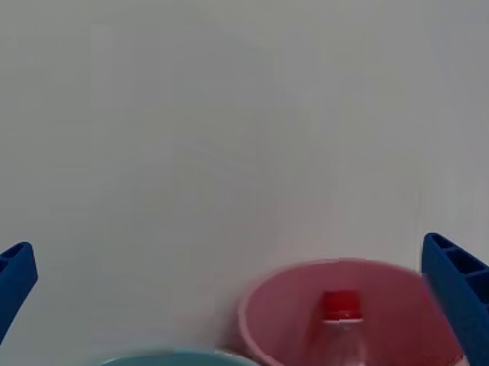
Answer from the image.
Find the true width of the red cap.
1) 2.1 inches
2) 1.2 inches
2
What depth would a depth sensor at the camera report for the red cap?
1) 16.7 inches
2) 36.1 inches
1
